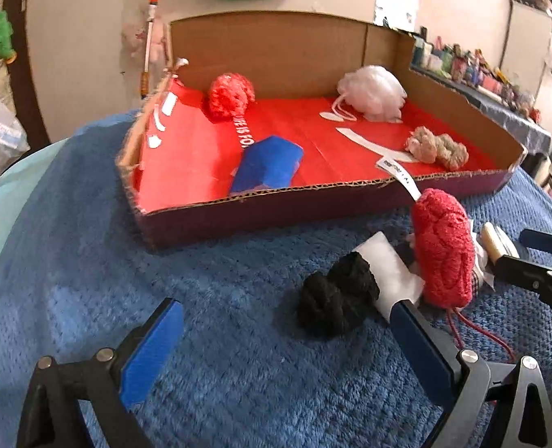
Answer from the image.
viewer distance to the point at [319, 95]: 34.8 centimeters
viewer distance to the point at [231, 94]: 26.3 centimeters
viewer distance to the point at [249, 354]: 10.6 centimeters
